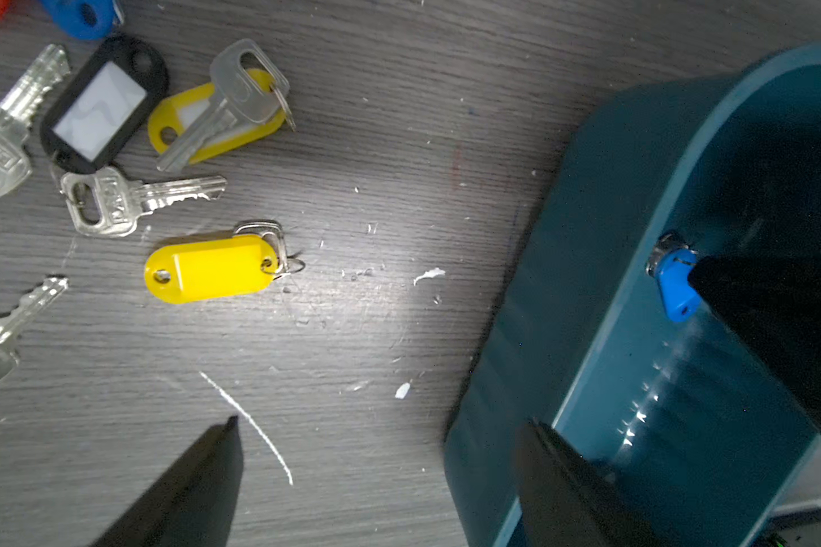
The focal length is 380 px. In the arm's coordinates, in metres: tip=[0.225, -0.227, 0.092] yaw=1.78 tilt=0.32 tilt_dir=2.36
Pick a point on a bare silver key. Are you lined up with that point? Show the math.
Bare silver key: pixel (238, 102)
Going straight down, the gripper lands at: (319, 301)
Gap right in the picture: about -0.027 m
Gap up in the picture: about 0.079 m
Picture right, in the arm's axes = (cos(yaw), sin(yaw)) = (cos(1.78), sin(1.78)) = (-0.208, 0.978)
Picture up, in the arm's axes = (-sin(yaw), cos(yaw)) = (-0.978, -0.208)
Move = gap right * picture right + gap up * picture up = -0.027 * (-0.208, 0.978) + 0.079 * (-0.978, -0.208) = (-0.072, -0.043) m
Target = tip + move = (0.225, -0.227) + (-0.072, -0.043) = (0.153, -0.270) m
Length of the move = sqrt((-0.072)^2 + (-0.043)^2) = 0.084 m
Lined up (within 0.02 m)? 0.084 >= 0.02, so no
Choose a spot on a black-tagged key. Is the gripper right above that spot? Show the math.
Black-tagged key: pixel (110, 97)
Going straight down, the gripper lands at: (319, 301)
Gap right in the picture: about -0.068 m
Gap up in the picture: about 0.081 m
Picture right, in the arm's axes = (cos(yaw), sin(yaw)) = (cos(1.78), sin(1.78)) = (-0.208, 0.978)
Picture up, in the arm's axes = (-sin(yaw), cos(yaw)) = (-0.978, -0.208)
Move = gap right * picture right + gap up * picture up = -0.068 * (-0.208, 0.978) + 0.081 * (-0.978, -0.208) = (-0.065, -0.083) m
Target = tip + move = (0.225, -0.227) + (-0.065, -0.083) = (0.160, -0.310) m
Length of the move = sqrt((-0.065)^2 + (-0.083)^2) = 0.105 m
Lined up (within 0.02 m)? 0.105 >= 0.02, so no
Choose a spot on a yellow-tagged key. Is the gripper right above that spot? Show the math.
Yellow-tagged key: pixel (193, 271)
Going straight down, the gripper lands at: (319, 301)
Gap right in the picture: about -0.050 m
Gap up in the picture: about 0.021 m
Picture right, in the arm's axes = (cos(yaw), sin(yaw)) = (cos(1.78), sin(1.78)) = (-0.208, 0.978)
Picture up, in the arm's axes = (-sin(yaw), cos(yaw)) = (-0.978, -0.208)
Move = gap right * picture right + gap up * picture up = -0.050 * (-0.208, 0.978) + 0.021 * (-0.978, -0.208) = (-0.010, -0.053) m
Target = tip + move = (0.225, -0.227) + (-0.010, -0.053) = (0.215, -0.280) m
Length of the move = sqrt((-0.010)^2 + (-0.053)^2) = 0.054 m
Lined up (within 0.02 m)? 0.054 >= 0.02, so no
